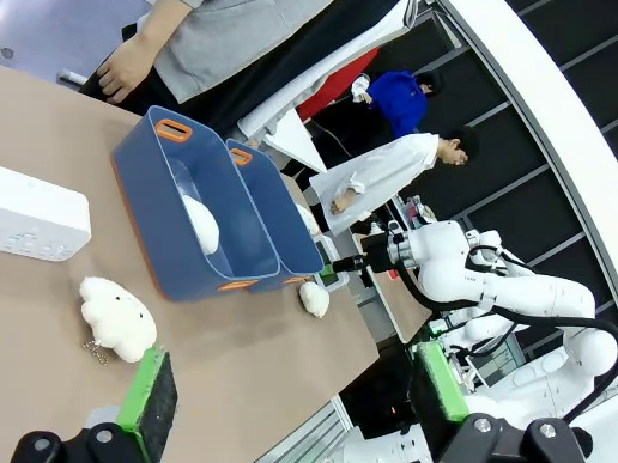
How far off is the digital clock at (23, 213) from whoever took this picture? Tell me briefly. -> Close to 32.5 cm.
Say whether the surface at (225, 254) is located less than 49 cm from the camera that shot this. -> no
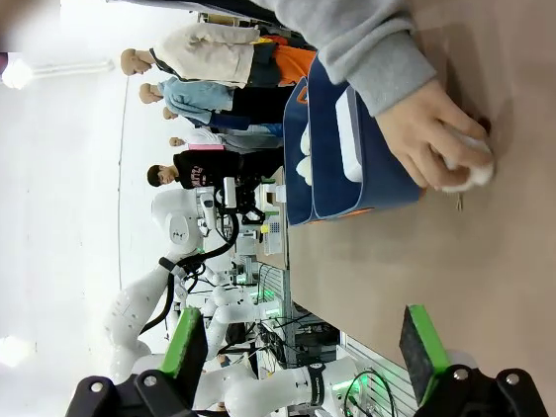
How far off is the surface at (162, 159) from whoever took this picture? Tell me briefly. -> Close to 450.8 cm.
Say whether the basket at (375, 184) is located less than 25 cm from the camera that shot this. -> no
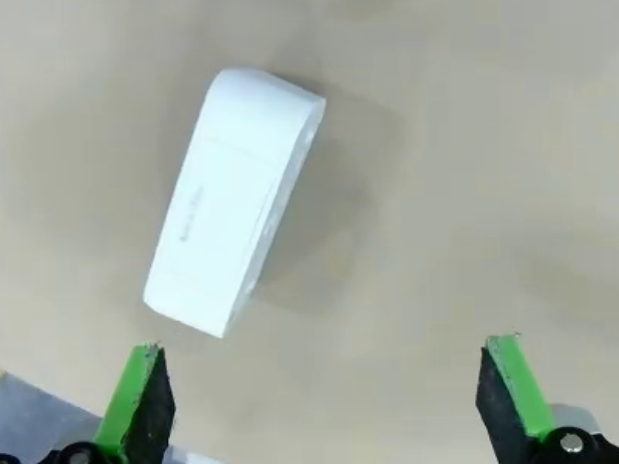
How far off is the worktop at (497, 136) from whoever took this picture? Tell me briefly. -> Close to 30.0 cm.
Say whether the surface at (165, 335) is located less than 60 cm from the camera that shot this. -> yes
